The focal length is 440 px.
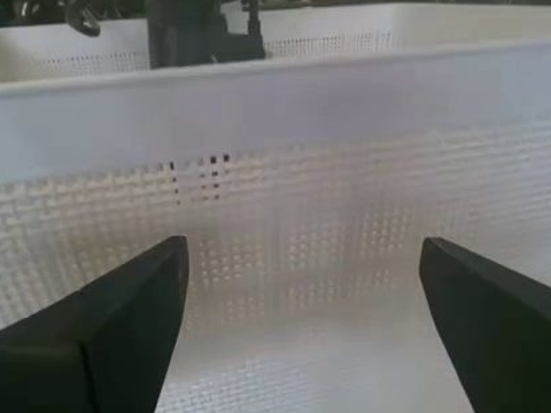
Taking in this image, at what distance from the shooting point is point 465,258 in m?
0.094

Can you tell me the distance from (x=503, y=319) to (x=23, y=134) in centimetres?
10.4

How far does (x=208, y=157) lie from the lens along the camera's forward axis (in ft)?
0.347

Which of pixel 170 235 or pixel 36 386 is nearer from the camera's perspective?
pixel 36 386

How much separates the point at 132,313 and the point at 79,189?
0.042 m

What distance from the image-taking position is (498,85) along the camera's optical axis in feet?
0.368

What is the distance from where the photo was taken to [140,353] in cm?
8.0

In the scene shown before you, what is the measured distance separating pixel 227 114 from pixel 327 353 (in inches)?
3.58

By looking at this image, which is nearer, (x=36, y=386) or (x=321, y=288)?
(x=36, y=386)

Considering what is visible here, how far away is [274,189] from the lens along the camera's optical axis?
11.4 cm

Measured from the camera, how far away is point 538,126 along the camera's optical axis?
12.1 centimetres

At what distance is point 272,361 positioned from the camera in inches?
5.80

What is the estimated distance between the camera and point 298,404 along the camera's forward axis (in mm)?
161

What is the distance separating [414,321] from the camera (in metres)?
0.150

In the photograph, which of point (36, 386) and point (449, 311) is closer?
point (36, 386)

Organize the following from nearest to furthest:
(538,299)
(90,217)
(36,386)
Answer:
1. (36,386)
2. (538,299)
3. (90,217)

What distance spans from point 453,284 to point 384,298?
5.0 cm

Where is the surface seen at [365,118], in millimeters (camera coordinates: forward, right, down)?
(109, 22, -22)

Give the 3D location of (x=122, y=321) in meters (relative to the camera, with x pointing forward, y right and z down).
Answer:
(0.071, -0.025, 0.019)

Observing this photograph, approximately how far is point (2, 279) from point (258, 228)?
0.066m

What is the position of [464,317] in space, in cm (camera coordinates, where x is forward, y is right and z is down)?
(9.0, 3.8, 2.2)

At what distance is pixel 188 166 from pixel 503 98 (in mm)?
82

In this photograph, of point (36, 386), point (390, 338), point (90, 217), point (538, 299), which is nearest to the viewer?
point (36, 386)
